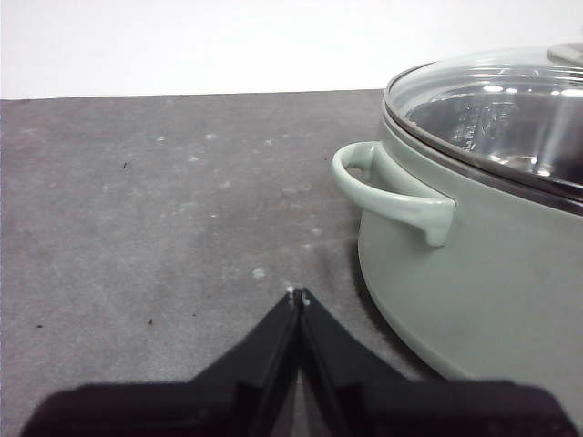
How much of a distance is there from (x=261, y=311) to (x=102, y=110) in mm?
517

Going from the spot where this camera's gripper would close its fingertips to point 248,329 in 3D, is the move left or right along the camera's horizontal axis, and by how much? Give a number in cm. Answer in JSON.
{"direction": "left", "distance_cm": 3.4}

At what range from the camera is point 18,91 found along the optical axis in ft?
2.28

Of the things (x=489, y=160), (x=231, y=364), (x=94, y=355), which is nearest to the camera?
(x=231, y=364)

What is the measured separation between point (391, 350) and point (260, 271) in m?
0.12

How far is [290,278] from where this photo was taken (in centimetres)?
32.4

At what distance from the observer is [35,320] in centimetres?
28.4

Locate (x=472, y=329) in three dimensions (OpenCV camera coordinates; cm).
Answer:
(8.4, 5.3, 20.0)

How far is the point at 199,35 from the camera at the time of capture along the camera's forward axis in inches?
26.87

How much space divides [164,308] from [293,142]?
0.32m

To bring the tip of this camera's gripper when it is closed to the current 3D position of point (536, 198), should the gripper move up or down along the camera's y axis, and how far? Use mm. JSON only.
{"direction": "up", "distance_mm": 35}

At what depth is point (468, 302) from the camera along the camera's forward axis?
0.20 metres

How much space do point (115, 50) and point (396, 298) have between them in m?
0.65

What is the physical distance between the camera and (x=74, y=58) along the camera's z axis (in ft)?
2.23

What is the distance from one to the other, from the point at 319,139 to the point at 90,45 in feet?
1.37

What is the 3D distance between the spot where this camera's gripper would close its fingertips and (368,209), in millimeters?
73

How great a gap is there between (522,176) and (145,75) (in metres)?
0.69

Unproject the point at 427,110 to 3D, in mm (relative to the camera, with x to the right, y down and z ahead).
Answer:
(91, -77, 293)

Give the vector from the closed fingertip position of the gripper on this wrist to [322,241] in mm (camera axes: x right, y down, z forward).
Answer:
(22, -7, 232)

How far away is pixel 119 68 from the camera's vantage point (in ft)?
2.28

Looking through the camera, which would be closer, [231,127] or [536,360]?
[536,360]

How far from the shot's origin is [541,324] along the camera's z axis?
0.569 feet

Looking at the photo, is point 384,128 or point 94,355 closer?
point 384,128

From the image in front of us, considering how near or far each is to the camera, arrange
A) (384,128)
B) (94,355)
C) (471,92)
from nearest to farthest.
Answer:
(384,128), (94,355), (471,92)

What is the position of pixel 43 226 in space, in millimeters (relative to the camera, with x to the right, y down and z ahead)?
(-233, 6, 380)

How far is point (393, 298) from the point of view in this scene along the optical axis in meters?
0.24

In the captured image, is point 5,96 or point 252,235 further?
point 5,96
